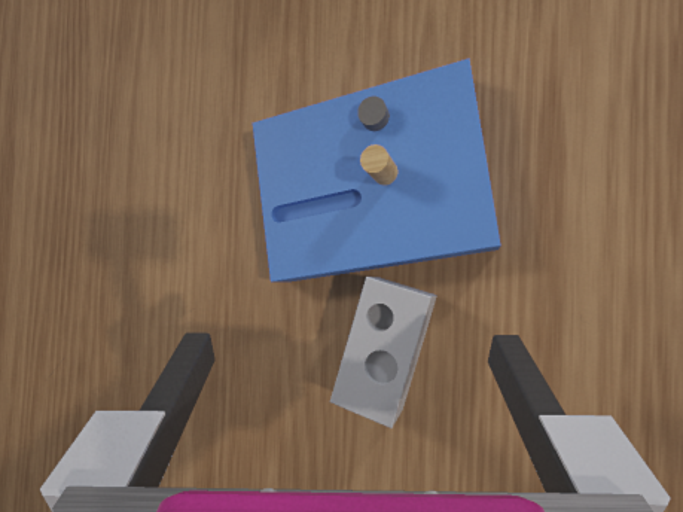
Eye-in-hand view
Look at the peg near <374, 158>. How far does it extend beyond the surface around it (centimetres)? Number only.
2.4

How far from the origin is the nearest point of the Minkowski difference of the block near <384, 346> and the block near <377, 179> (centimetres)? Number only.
0.6

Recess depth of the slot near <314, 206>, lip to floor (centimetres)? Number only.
0.6

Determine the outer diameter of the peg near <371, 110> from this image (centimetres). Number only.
1.5

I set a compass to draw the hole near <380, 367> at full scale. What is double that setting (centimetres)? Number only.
1.7

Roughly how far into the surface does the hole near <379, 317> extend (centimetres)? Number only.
1.0

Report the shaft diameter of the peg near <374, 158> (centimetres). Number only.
1.3

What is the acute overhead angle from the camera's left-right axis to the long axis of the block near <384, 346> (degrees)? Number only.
73

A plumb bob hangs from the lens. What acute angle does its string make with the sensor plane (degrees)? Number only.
71

